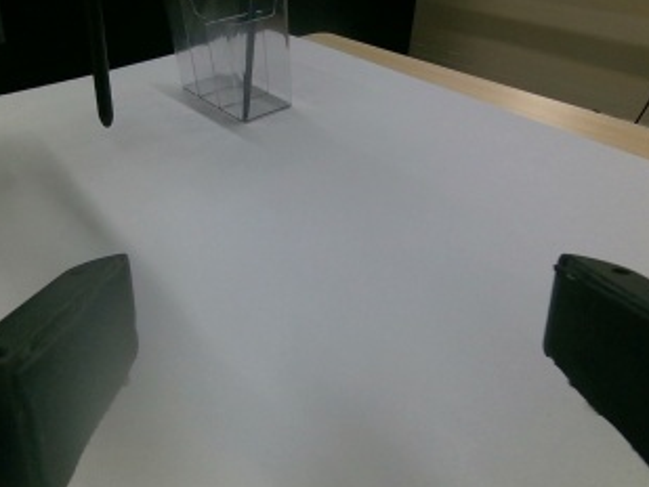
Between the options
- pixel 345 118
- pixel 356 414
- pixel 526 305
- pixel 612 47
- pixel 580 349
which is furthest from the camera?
pixel 612 47

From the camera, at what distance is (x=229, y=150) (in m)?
0.375

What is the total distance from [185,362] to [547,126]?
345mm

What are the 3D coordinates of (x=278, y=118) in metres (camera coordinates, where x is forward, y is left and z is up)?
(0.417, 0.043, 0.115)

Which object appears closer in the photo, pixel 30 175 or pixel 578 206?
pixel 578 206

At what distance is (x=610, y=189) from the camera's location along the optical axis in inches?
12.50

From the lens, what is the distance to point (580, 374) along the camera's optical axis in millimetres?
85

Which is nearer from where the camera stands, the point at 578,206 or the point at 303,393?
the point at 303,393

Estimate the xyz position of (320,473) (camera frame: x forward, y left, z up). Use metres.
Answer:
(0.173, 0.002, -0.087)

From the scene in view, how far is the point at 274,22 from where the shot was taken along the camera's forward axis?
0.382 meters

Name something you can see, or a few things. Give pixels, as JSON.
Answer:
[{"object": "clear holder", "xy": [236, 57]}]

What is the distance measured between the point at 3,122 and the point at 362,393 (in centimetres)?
44.6

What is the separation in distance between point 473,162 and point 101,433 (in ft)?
0.978

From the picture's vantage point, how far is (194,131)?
40.2 cm

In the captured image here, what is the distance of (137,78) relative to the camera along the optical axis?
20.22 inches

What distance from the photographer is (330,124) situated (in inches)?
15.91

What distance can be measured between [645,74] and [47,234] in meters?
1.469

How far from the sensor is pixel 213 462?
0.177 metres
